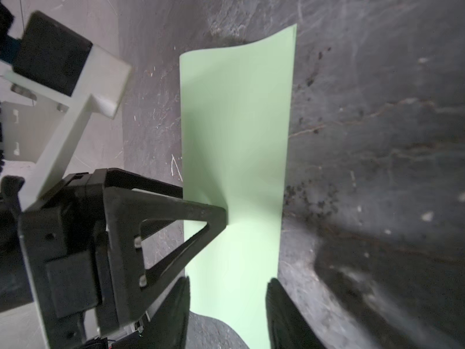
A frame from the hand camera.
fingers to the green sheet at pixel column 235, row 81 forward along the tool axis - 8.1 cm.
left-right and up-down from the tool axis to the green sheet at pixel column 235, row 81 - 0.6 cm to the right, then 8.1 cm up.
